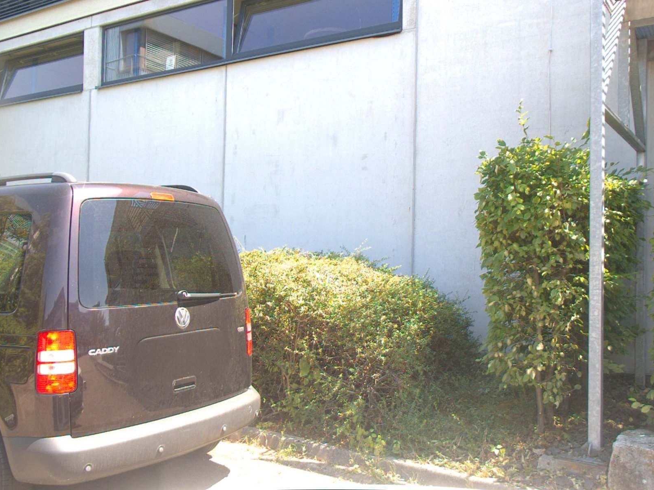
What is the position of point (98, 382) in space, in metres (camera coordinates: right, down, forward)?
(-1.13, 0.65, 3.26)

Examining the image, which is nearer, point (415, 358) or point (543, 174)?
point (543, 174)

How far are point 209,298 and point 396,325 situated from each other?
1.63 m

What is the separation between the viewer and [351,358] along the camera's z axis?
536 cm

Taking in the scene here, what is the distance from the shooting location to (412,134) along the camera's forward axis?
745cm

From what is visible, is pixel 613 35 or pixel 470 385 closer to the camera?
pixel 613 35

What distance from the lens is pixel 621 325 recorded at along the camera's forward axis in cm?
529

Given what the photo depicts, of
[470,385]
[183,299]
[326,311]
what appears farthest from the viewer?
[470,385]

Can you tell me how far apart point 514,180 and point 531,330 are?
1.29 meters

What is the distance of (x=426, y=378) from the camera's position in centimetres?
512

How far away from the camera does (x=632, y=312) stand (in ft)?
16.6

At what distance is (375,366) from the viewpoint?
190 inches

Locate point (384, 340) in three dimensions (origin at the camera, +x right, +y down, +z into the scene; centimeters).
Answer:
(43, 68, 491)

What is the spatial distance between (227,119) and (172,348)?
5798 millimetres

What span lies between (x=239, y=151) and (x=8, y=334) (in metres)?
5.72

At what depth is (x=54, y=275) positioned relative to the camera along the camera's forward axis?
334 cm

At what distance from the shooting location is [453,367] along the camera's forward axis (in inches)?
243

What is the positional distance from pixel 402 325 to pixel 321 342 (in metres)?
0.63

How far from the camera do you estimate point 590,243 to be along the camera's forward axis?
15.2ft

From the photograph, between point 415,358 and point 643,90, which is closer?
point 415,358

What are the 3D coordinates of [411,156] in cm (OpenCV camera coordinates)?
(96, -96, 747)

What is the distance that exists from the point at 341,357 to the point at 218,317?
1.83 metres

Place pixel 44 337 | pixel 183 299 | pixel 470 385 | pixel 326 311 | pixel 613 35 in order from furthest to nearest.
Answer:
1. pixel 470 385
2. pixel 326 311
3. pixel 613 35
4. pixel 183 299
5. pixel 44 337
